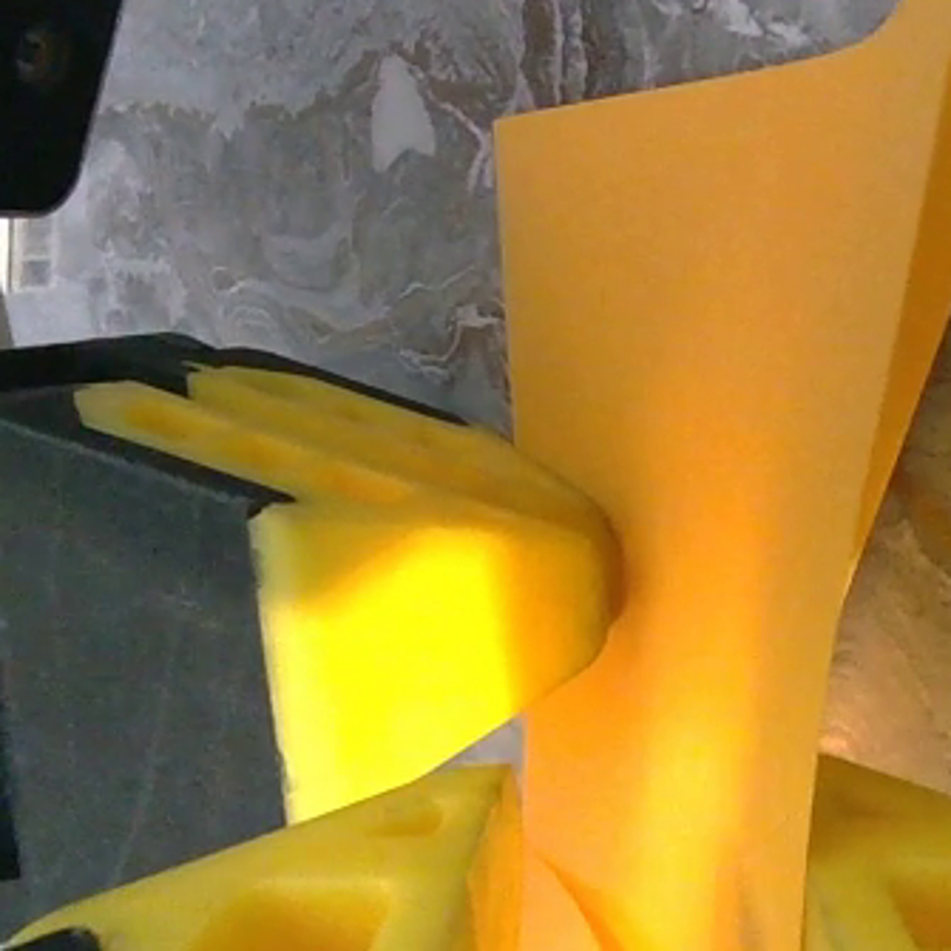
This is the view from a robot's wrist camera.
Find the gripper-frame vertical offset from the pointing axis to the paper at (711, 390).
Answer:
2.1 centimeters up.
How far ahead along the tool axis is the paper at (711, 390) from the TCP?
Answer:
Approx. 3.9 centimeters.
